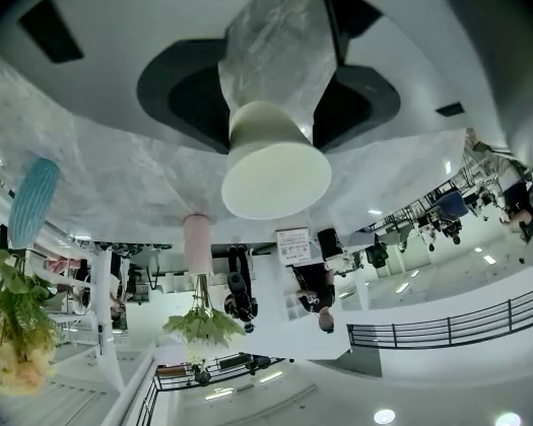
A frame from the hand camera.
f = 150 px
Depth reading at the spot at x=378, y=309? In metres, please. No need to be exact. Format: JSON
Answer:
{"estimate_m": 3.0}
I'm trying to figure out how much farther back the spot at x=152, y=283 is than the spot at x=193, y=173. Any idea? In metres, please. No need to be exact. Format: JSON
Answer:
{"estimate_m": 3.4}
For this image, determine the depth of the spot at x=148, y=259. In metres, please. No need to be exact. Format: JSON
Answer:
{"estimate_m": 2.9}
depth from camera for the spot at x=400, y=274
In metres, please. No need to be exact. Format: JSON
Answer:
{"estimate_m": 3.6}
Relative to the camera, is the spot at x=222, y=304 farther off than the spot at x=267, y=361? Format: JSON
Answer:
{"estimate": false}
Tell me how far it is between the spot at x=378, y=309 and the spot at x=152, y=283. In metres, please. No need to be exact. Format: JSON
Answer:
{"estimate_m": 6.4}
